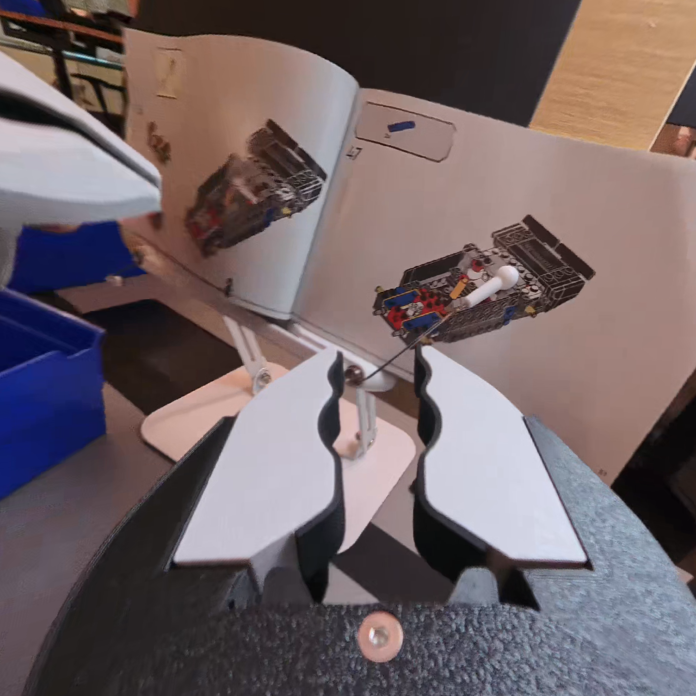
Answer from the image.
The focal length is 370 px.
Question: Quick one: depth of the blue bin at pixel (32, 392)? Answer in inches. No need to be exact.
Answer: 11

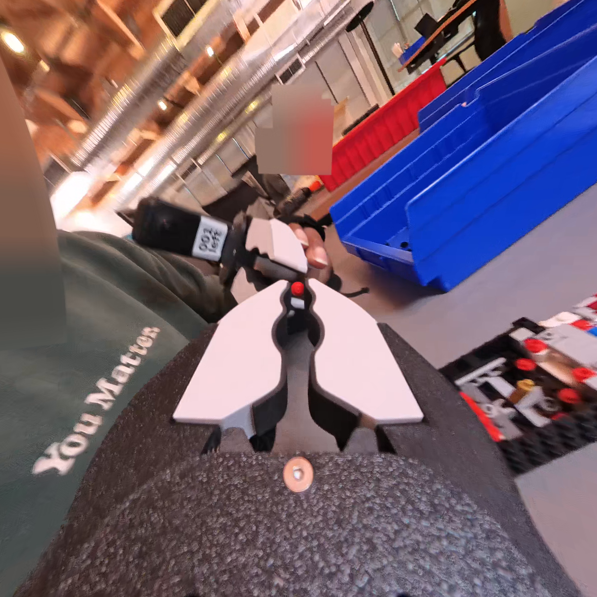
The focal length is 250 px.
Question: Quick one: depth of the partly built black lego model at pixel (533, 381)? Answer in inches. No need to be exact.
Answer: 5

